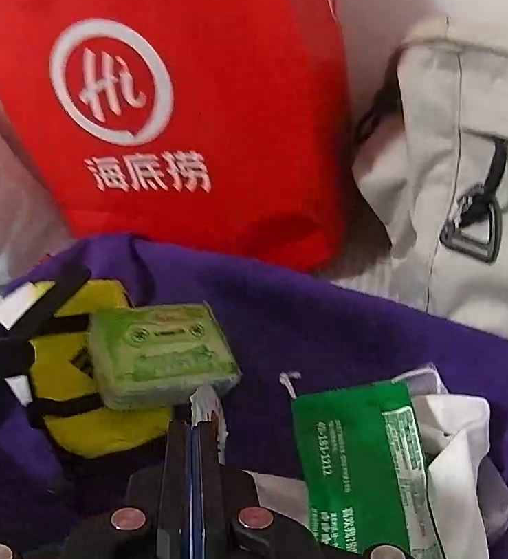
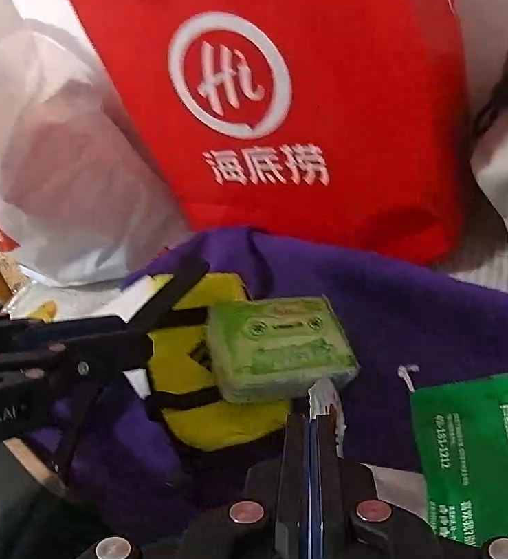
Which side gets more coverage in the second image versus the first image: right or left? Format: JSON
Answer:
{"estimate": "left"}
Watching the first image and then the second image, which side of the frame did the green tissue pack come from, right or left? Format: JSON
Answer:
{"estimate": "left"}
